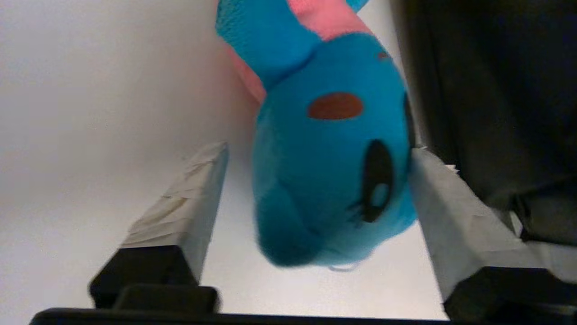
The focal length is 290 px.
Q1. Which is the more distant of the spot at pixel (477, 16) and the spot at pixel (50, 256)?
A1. the spot at pixel (477, 16)

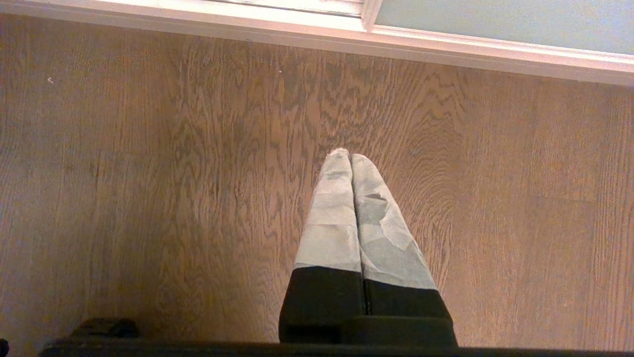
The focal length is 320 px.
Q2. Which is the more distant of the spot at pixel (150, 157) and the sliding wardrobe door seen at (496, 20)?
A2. the spot at pixel (150, 157)

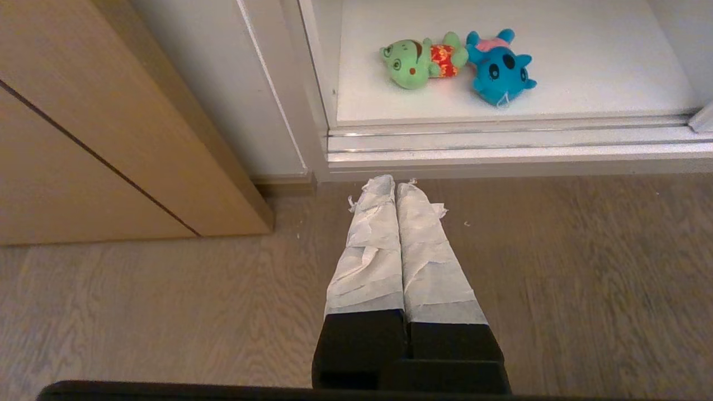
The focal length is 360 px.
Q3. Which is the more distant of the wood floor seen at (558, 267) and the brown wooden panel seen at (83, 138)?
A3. the wood floor

